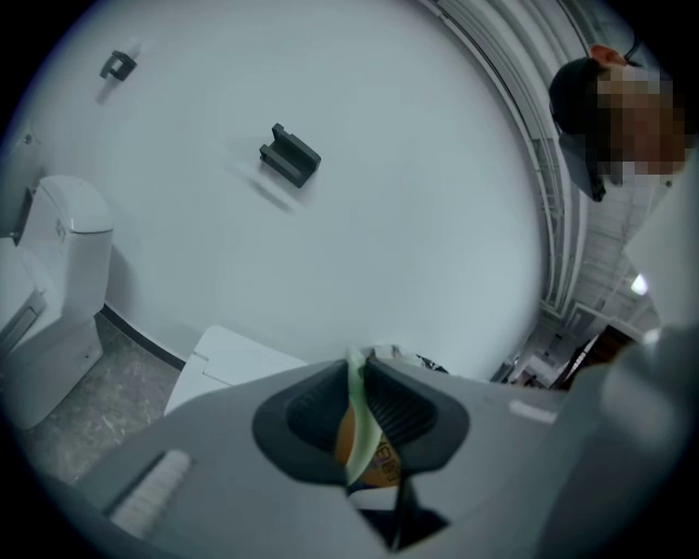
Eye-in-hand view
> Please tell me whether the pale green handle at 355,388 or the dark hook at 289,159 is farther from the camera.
the dark hook
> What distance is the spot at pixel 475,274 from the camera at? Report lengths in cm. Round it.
about 89 cm
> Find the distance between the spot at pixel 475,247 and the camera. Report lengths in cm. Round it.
about 82 cm
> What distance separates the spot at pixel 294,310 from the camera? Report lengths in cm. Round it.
about 62 cm
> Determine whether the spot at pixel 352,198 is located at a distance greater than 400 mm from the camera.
yes
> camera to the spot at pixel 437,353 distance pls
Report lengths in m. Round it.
about 1.03 m
